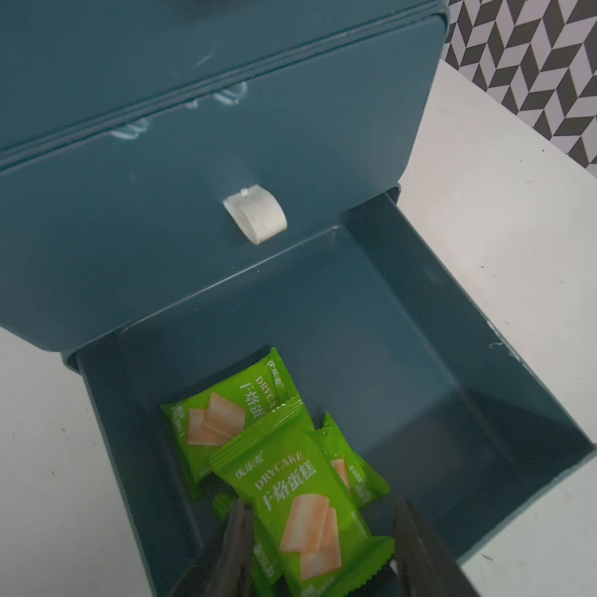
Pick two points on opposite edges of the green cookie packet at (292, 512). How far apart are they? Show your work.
Physical size ≈ 4.2 cm
Edge pixels: (264, 531), (342, 480)
Size in pixels = sqrt((342 - 264)^2 + (531 - 480)^2) = 93 px
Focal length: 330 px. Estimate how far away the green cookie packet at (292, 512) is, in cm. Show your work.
Distance = focal length * physical size / size in pixels = 330 * 4.2 / 93 = 14.9 cm
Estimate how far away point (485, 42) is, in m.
0.408
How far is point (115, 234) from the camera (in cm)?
11.4
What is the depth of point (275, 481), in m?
0.163
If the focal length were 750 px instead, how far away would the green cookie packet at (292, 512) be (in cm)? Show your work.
Distance = focal length * physical size / size in pixels = 750 * 4.2 / 93 = 33.9 cm
